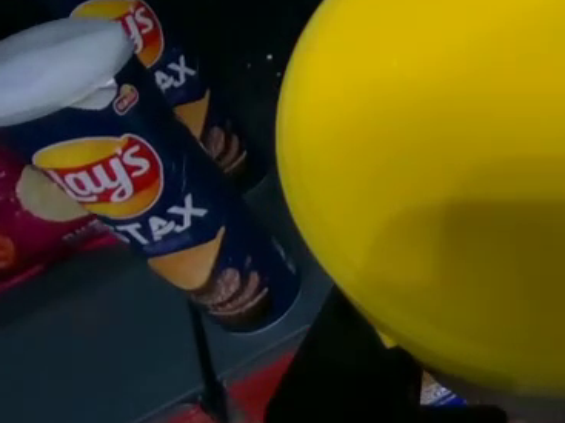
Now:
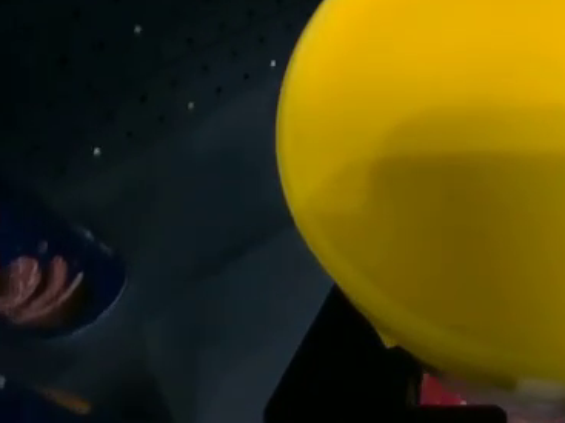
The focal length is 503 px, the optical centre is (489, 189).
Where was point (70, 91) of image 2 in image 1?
[247, 41]
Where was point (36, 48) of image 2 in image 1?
[232, 8]
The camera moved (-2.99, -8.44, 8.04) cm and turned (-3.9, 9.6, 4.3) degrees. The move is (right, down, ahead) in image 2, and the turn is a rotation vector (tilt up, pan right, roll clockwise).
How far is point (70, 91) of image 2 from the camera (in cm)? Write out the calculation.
Match in image 1: (247, 41)
Lens distortion: small
With the camera's turn undone = (247, 41) rotated by (3.9, -9.6, -4.3) degrees = (112, 9)
Disparity in y = 9 - 91 = -82 px
Pixels from centre = 9 - 189 = -180 px
Depth = (focal length · move down - pixels from centre · move ahead) / disparity = (503 · (-8.44) - (-180) · 8.04) / (-82) = (-4245.32 - (-1447.2)) / (-82) = -2798.12 / (-82) = 34.1 cm
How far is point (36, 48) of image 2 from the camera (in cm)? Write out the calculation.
Match in image 1: (232, 8)
Lens distortion: small
With the camera's turn undone = (232, 8) rotated by (3.9, -9.6, -4.3) degrees = (88, -29)
Disparity in y = -29 - 48 = -77 px
Pixels from centre = -29 - 189 = -218 px
Depth = (focal length · move down - pixels from centre · move ahead) / disparity = (503 · (-8.44) - (-218) · 8.04) / (-77) = (-4245.32 - (-1752.72)) / (-77) = -2492.6 / (-77) = 32.4 cm
